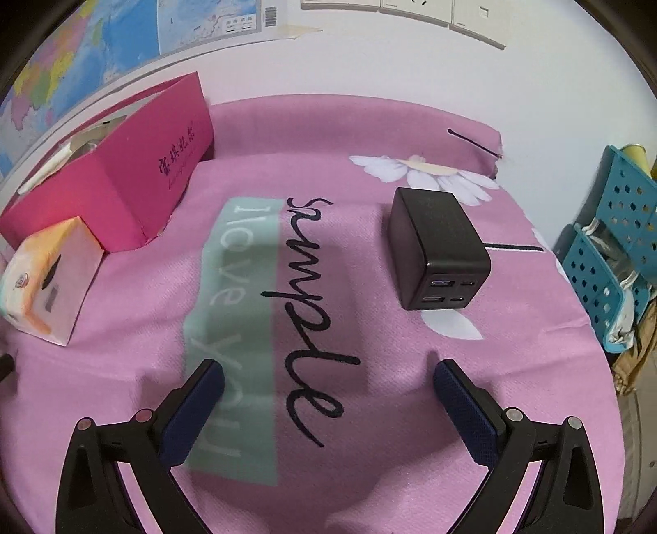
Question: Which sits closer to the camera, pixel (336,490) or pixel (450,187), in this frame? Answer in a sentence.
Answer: The nearer to the camera, of pixel (336,490) and pixel (450,187), is pixel (336,490).

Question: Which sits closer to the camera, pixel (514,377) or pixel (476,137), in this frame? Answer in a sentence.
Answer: The nearer to the camera, of pixel (514,377) and pixel (476,137), is pixel (514,377).

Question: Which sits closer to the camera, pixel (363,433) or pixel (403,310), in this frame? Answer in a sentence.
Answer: The nearer to the camera, of pixel (363,433) and pixel (403,310), is pixel (363,433).

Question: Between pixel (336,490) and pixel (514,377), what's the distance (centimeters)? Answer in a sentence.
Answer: The distance from pixel (336,490) to pixel (514,377) is 10.3 cm.

